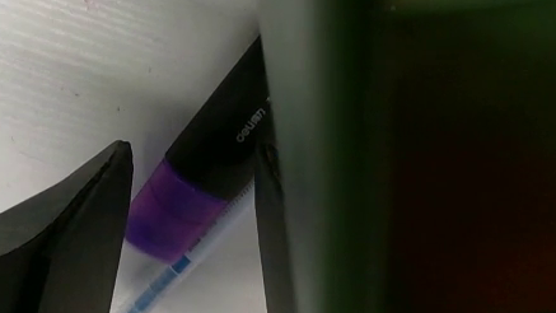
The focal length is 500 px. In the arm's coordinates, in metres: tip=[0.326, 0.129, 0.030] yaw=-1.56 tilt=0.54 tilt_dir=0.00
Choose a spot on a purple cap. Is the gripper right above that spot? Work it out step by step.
Purple cap: pixel (171, 211)
Where the gripper would land: (192, 144)
Gap right in the image ≈ -0.007 m
Gap up in the image ≈ -0.024 m
Image right, in the arm's axes = (cos(yaw), sin(yaw)) = (cos(-1.56), sin(-1.56)) = (0.011, -1.000)
Image up, in the arm's axes = (-sin(yaw), cos(yaw)) = (1.000, 0.011)
Move = gap right * image right + gap up * image up = -0.007 * (0.011, -1.000) + (-0.024) * (1.000, 0.011) = (-0.024, 0.007) m
Target = tip + move = (0.326, 0.129) + (-0.024, 0.007) = (0.302, 0.136) m
Length of the move = sqrt((-0.024)^2 + 0.007^2) = 0.025 m
Lined up (within 0.02 m)? 0.025 >= 0.02, so no
